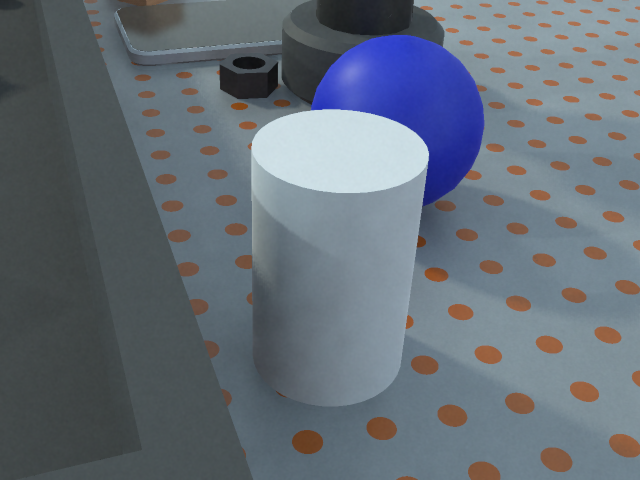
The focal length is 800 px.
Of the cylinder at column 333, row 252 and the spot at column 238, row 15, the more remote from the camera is the spot at column 238, row 15.
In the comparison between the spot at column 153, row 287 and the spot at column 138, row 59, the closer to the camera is the spot at column 153, row 287.
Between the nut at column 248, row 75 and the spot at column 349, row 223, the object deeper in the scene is the nut at column 248, row 75.
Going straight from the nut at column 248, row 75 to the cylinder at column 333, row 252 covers 213 mm.
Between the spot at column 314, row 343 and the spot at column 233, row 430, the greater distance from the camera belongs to the spot at column 314, row 343.
